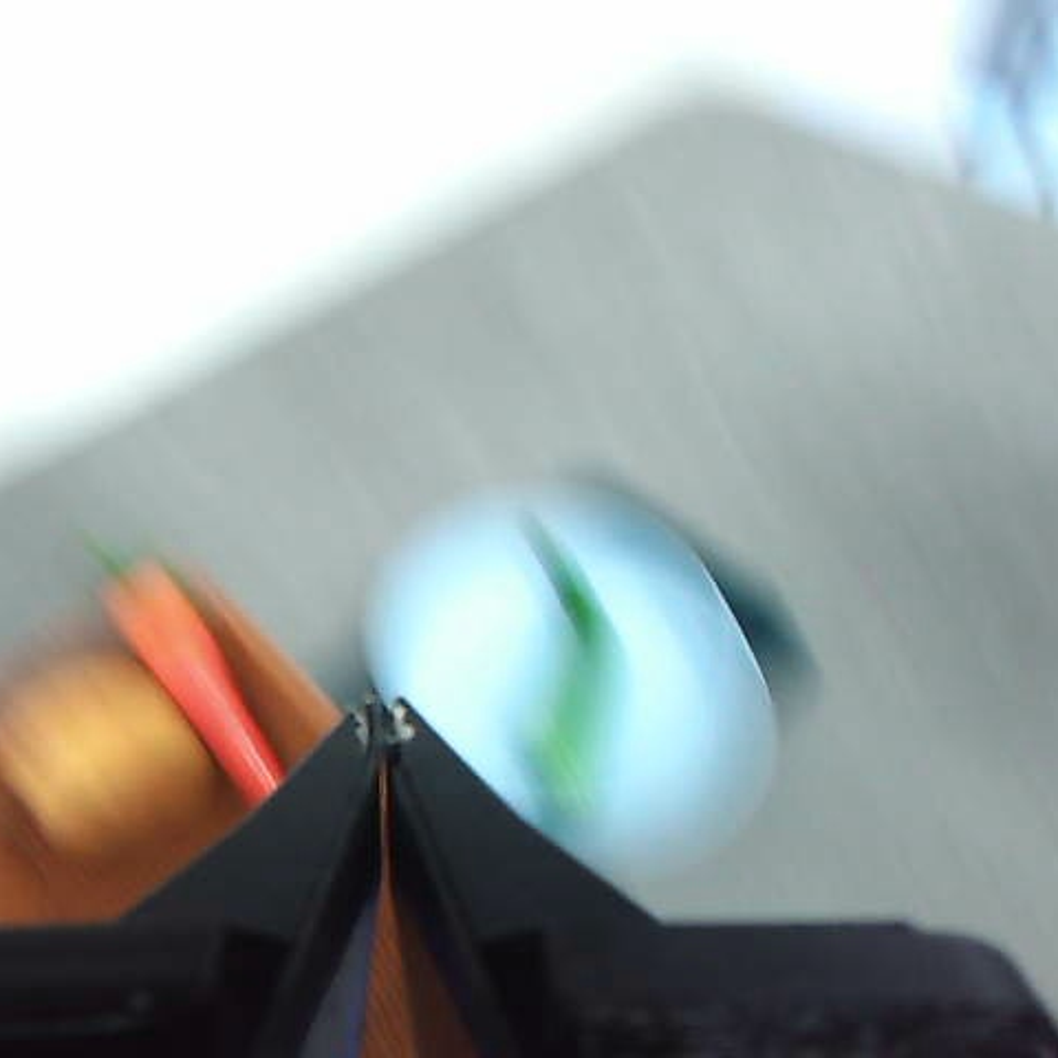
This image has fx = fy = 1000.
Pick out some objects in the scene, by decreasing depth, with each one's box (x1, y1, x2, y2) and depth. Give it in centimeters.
1. light blue plate: [366, 485, 776, 879], 60.8 cm
2. red chili pepper: [104, 562, 284, 805], 54.2 cm
3. green chili pepper: [525, 518, 619, 824], 54.1 cm

